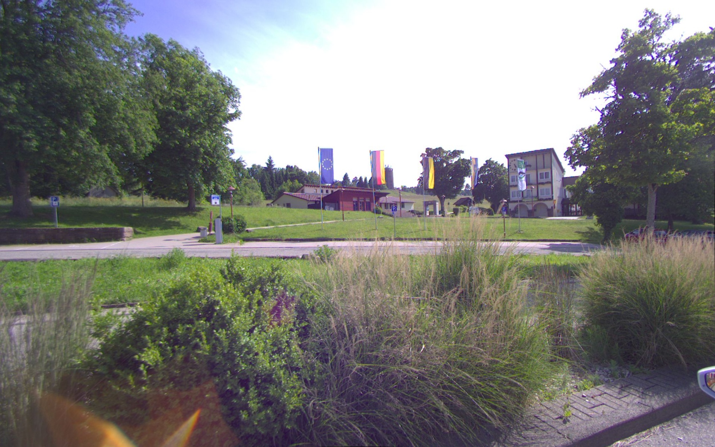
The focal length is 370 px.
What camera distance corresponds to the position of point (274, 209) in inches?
1766

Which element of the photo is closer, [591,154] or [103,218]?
[591,154]

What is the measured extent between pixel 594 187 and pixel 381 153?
19.0m

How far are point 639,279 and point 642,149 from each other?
11.5 meters

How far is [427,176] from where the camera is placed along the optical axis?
35.9 metres

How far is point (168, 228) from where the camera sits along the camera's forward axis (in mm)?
29796

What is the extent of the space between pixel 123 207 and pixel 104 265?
93.0ft

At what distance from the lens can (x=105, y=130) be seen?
83.4 feet

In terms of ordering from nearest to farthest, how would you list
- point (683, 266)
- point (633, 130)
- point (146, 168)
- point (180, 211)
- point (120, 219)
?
point (683, 266)
point (633, 130)
point (120, 219)
point (146, 168)
point (180, 211)

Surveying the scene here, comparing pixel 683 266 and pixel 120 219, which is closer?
pixel 683 266

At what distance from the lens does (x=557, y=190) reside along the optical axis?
7594cm

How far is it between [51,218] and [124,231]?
4504mm

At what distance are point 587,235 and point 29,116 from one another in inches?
1688

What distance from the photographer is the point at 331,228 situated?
32586mm

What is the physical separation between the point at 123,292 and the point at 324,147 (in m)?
27.4

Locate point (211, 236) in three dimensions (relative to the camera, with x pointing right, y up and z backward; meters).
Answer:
(-9.82, -0.68, -24.23)

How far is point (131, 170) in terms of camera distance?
32892 millimetres

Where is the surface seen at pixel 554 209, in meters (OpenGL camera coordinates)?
(38.13, 3.11, -72.05)

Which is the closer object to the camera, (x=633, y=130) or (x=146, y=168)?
(x=633, y=130)

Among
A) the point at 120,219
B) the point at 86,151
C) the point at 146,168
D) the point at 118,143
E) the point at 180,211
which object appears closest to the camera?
the point at 86,151

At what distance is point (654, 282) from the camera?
3.96 m

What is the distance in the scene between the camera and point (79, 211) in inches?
1080

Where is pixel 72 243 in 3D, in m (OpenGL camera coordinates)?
(-15.75, -0.92, -20.06)
